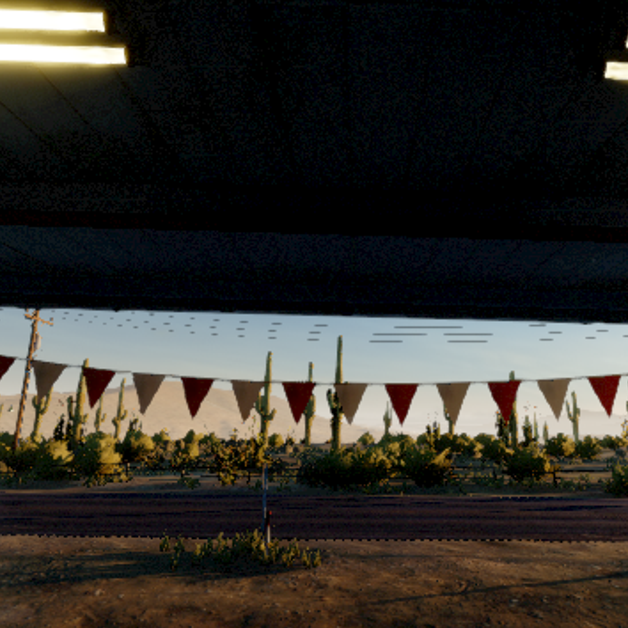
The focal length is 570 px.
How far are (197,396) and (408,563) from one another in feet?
23.9

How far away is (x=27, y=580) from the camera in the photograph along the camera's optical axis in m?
10.4

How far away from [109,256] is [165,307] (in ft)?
2.86

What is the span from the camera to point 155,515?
55.3 ft

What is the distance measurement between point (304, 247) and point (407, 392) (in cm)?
183

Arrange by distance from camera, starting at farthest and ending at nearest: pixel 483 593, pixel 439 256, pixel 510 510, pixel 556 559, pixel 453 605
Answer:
pixel 510 510 > pixel 556 559 > pixel 483 593 > pixel 453 605 > pixel 439 256

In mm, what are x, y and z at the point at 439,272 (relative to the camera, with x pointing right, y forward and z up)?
(1202, 5250, 399)

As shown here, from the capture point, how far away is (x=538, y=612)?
8.26 meters

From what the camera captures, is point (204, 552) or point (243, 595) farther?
point (204, 552)

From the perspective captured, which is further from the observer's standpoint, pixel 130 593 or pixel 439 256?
pixel 130 593

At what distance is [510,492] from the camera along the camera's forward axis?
23.3 metres

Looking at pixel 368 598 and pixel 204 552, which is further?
pixel 204 552

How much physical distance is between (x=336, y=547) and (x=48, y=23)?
12192 mm

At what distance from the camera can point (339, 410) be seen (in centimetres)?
4813

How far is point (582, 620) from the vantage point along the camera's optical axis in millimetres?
7926

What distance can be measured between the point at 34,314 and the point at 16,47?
30914mm

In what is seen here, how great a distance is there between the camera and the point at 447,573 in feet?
33.7

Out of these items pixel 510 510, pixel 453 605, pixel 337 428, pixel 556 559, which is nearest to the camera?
pixel 453 605

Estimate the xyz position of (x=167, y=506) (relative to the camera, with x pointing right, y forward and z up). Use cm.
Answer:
(-450, 1873, -606)

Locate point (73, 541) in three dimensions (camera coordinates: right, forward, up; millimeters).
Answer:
(-5261, 13449, -5058)

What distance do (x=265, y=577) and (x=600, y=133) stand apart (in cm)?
968

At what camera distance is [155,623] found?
8173 millimetres

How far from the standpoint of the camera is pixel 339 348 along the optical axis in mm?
49437
